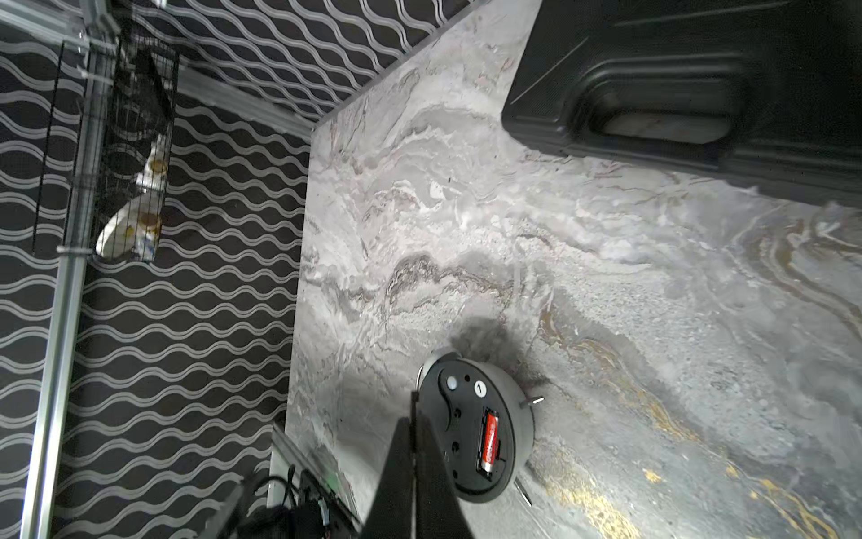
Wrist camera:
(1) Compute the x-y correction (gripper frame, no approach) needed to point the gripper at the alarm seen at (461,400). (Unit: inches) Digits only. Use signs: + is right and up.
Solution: (+1.6, -6.2)
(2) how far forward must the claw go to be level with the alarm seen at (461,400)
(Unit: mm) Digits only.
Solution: 147
